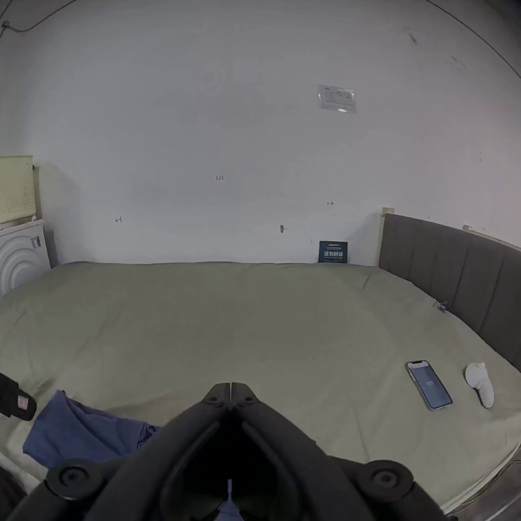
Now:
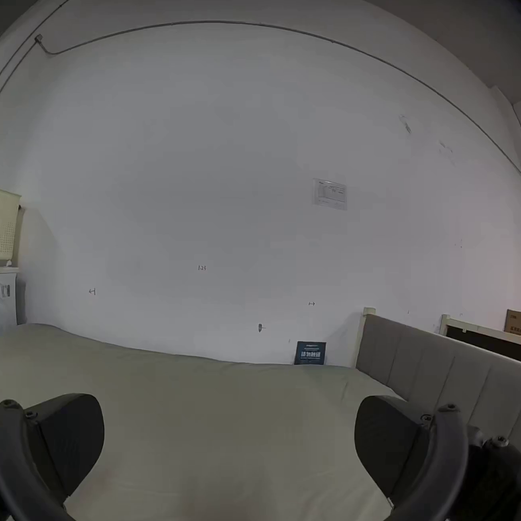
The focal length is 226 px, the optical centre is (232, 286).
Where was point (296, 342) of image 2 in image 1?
[318, 241]
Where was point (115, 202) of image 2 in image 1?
[126, 134]
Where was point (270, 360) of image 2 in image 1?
[293, 260]
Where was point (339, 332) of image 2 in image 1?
[360, 232]
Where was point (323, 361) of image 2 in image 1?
[347, 260]
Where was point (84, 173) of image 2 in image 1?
[90, 118]
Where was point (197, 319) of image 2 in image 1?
[220, 226]
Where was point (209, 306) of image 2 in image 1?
[231, 213]
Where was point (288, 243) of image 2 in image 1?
[300, 147]
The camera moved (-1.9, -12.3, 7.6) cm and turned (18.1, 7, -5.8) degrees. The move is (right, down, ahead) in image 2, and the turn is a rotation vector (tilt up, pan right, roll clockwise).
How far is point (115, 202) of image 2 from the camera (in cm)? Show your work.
Same point in image 1: (126, 134)
Lens distortion: too large to triangulate
Depth ≈ 113.3 cm
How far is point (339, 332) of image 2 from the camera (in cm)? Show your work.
Same point in image 1: (360, 232)
Lens distortion: too large to triangulate
Depth ≈ 121.7 cm
